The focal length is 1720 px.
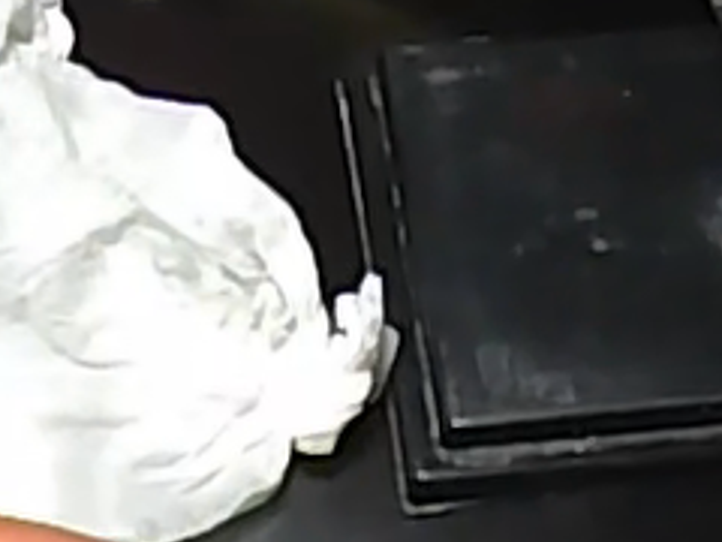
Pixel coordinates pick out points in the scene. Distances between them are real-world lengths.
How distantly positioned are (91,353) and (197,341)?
17 mm

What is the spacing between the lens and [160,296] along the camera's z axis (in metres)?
0.279

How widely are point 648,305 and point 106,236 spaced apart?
9.0 cm

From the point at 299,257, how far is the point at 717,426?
2.94 inches

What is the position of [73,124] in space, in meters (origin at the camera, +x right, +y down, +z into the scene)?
(-0.049, -0.025, 0.293)

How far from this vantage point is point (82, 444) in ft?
0.889

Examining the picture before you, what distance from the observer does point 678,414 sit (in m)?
0.276

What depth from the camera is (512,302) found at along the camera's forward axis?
0.284m

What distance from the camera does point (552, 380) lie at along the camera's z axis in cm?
27.5

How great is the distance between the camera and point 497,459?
27.4cm

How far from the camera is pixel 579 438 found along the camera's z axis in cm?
27.5

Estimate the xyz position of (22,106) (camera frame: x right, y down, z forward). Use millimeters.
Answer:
(-56, -27, 285)

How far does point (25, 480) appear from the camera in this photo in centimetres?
26.4

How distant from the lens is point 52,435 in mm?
270

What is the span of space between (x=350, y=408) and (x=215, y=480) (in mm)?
24

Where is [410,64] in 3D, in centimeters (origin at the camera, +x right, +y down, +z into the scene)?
(0.9, -3.8, 31.8)

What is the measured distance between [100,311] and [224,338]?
21 mm

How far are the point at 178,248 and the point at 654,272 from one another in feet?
0.262
